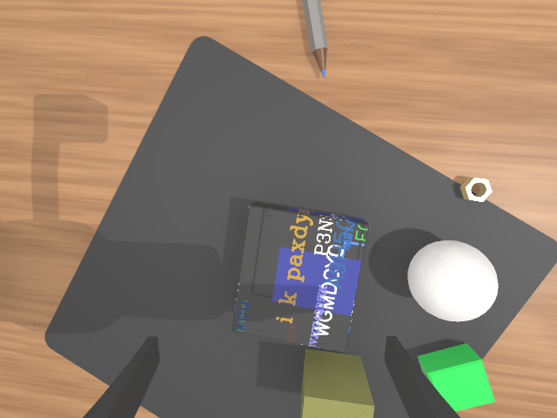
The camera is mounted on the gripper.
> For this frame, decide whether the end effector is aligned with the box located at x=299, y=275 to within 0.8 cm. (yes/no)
No
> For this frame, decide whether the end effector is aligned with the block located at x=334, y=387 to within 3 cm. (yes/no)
No
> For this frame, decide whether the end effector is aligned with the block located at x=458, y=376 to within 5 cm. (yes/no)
No
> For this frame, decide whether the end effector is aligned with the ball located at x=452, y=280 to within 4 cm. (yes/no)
No
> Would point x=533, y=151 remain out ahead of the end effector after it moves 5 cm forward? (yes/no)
Yes
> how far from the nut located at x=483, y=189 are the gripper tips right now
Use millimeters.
147 mm
